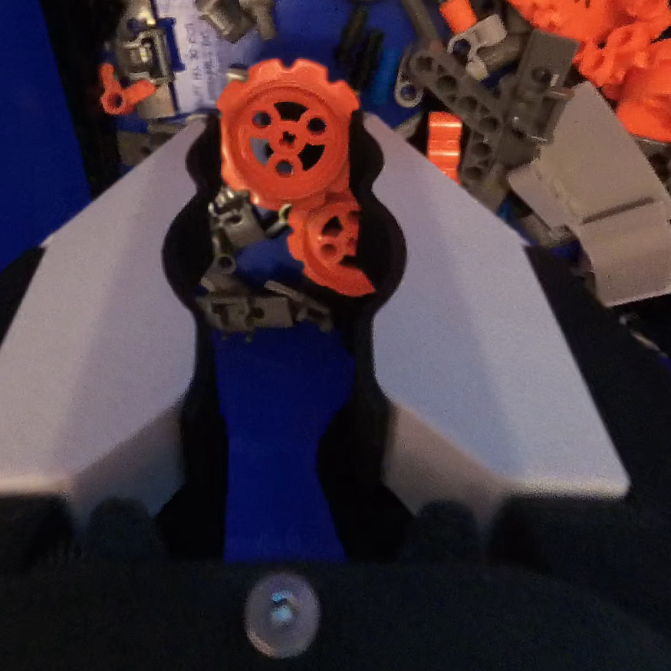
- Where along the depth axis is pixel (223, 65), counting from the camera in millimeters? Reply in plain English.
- Pixel (223, 65) sits 160 millimeters from the camera.
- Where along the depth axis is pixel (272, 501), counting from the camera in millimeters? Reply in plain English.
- Pixel (272, 501) sits 174 millimeters from the camera.
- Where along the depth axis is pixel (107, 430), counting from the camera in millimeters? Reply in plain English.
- Pixel (107, 430) sits 70 millimeters from the camera.
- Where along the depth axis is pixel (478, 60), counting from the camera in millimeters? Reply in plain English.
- Pixel (478, 60) sits 152 millimeters from the camera.
